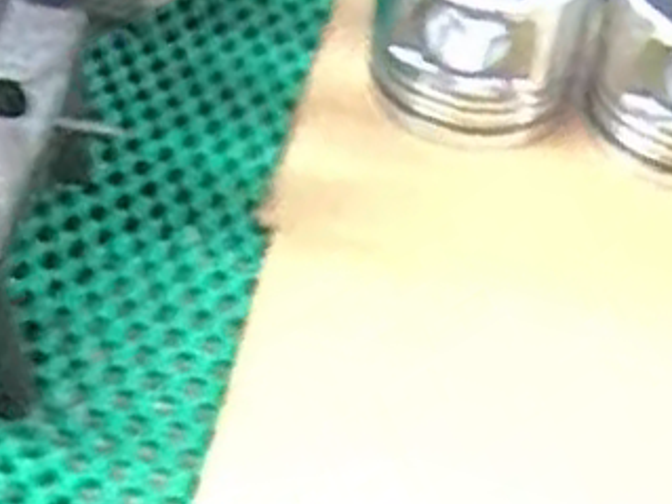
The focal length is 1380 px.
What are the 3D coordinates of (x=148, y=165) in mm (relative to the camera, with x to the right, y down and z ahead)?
(-99, -45, 729)

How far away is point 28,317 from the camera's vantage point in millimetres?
660

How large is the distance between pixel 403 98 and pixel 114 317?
8.01 inches

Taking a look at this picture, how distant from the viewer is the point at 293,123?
0.752m

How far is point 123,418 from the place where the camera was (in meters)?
0.622

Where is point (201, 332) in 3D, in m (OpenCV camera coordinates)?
(-0.064, 0.038, 0.658)

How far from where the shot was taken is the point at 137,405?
62.8cm

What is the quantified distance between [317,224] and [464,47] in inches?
5.08

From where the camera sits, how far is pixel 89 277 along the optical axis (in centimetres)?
67.8

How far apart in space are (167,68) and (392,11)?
0.444 ft

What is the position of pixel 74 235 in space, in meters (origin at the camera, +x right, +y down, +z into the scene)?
(-0.130, -0.008, 0.691)

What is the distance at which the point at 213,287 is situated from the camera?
680mm

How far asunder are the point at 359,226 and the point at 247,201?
7.0cm

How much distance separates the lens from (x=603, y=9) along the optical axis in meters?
0.712

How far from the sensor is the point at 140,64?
759mm

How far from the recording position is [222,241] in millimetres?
700
